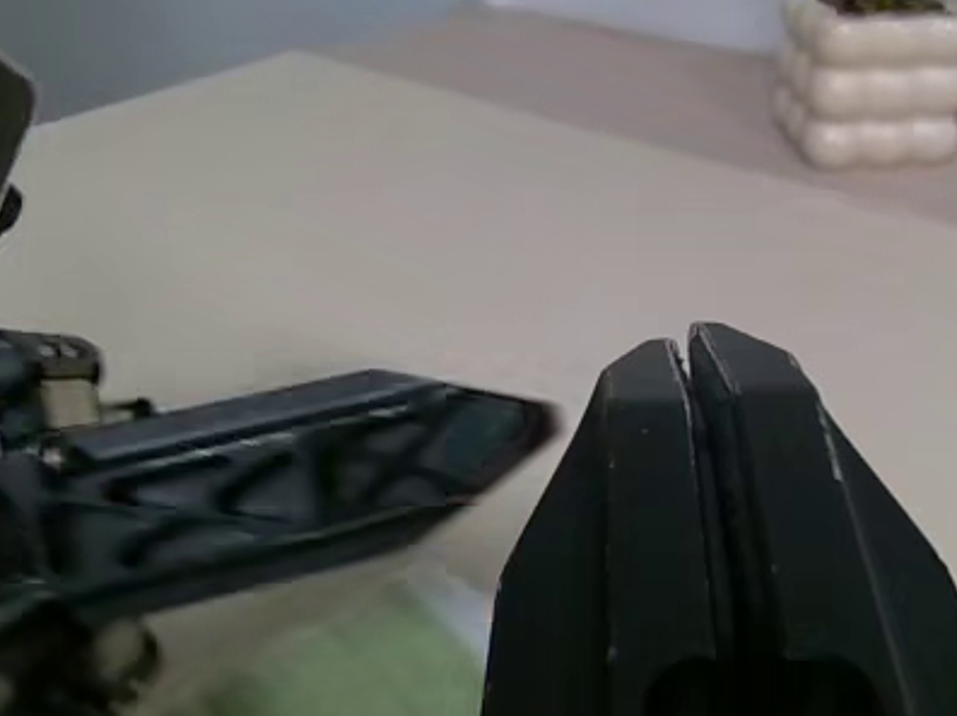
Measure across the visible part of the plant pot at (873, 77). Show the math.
True size: about 7.6 cm
Endpoints: (859, 166), (883, 16)
Size in the image = sqrt((883 - 859)^2 + (166 - 16)^2) = 152 px
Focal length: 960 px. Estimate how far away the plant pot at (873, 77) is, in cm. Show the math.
Distance from the camera = focal length * true size / size in the image = 960 * 7.6 / 152 = 48.0 cm
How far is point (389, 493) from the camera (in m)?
0.136
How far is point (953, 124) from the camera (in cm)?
50.4
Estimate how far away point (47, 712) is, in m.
0.123
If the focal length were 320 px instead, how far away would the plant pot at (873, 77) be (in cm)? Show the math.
Distance from the camera = focal length * true size / size in the image = 320 * 7.6 / 152 = 16.0 cm
